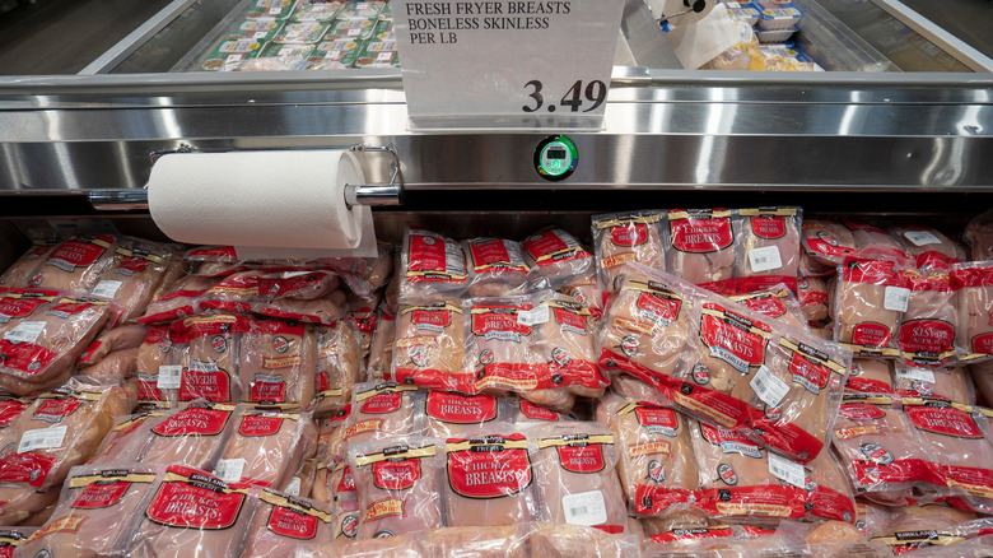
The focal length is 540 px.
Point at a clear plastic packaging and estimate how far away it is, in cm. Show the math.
Position in the image: (399, 486)
Opposite edges: (390, 535), (406, 437)
Apparent size = √((406 - 390)² + (535 - 437)²) = 99 px
Physical size ≈ 13.0 cm
Depth = focal length · physical size / apparent size = 540 · 13.0 / 99 = 70.9 cm
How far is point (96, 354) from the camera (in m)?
0.860
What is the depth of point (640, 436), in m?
0.753
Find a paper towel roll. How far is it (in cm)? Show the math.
Position in the image: (257, 198)
Opposite edges: (148, 195), (359, 208)
Apparent size = √((359 - 148)² + (208 - 195)²) = 211 px
Physical size ≈ 26.2 cm
Depth = focal length · physical size / apparent size = 540 · 26.2 / 211 = 67.1 cm
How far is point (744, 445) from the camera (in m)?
0.762
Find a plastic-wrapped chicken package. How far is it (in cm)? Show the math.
Position in the image: (798, 394)
Opposite edges: (784, 454), (811, 338)
Apparent size = √((811 - 784)² + (454 - 338)²) = 119 px
Physical size ≈ 16.8 cm
Depth = focal length · physical size / apparent size = 540 · 16.8 / 119 = 76.2 cm
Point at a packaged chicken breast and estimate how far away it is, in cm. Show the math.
Position in the image: (651, 455)
Opposite edges: (612, 394), (679, 515)
Apparent size = √((679 - 612)² + (515 - 394)²) = 138 px
Physical size ≈ 19.0 cm
Depth = focal length · physical size / apparent size = 540 · 19.0 / 138 = 74.3 cm
